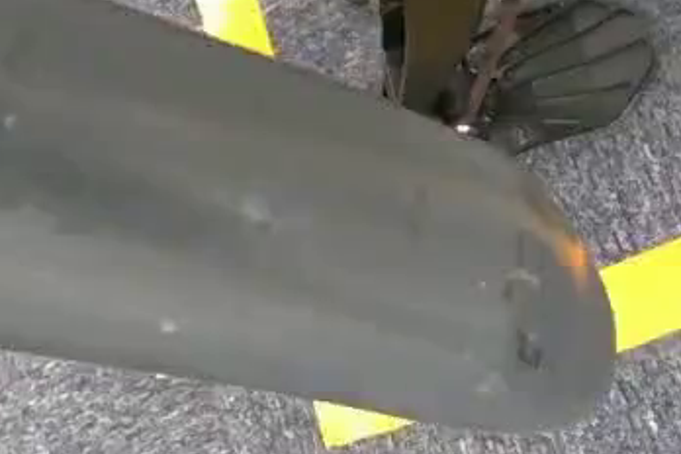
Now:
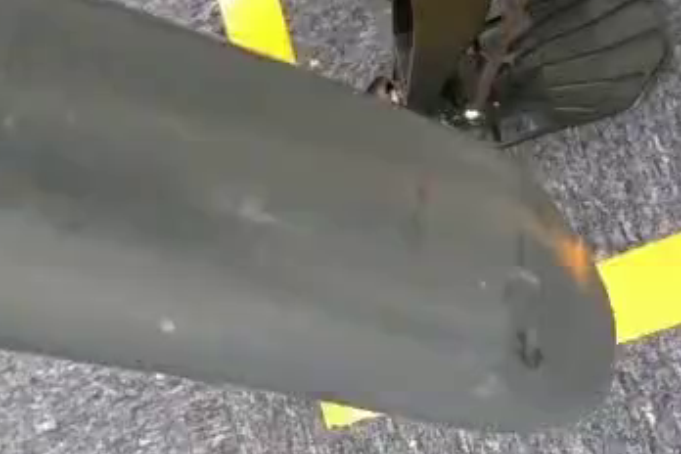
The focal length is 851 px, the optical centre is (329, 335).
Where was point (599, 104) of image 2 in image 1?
[588, 116]
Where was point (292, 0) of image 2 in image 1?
[278, 23]
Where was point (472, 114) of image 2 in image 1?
[464, 128]
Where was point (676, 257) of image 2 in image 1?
[670, 264]
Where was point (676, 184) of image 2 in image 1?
[668, 192]
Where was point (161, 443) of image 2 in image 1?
out of view
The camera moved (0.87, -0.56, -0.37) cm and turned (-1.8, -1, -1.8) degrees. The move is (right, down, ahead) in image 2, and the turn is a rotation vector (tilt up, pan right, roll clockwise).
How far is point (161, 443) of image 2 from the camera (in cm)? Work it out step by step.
Same point in image 1: out of view, so can't triangulate
Estimated depth ≈ 77.0 cm
